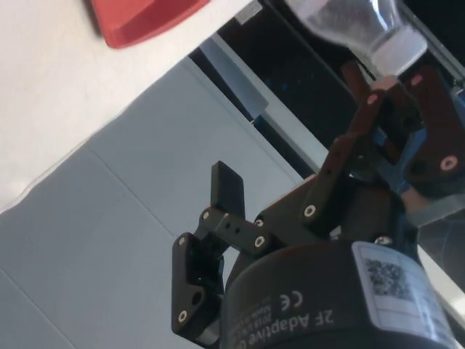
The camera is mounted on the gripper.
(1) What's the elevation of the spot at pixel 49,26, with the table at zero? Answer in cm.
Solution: 0.0cm
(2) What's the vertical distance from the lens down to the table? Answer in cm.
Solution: 21.9cm
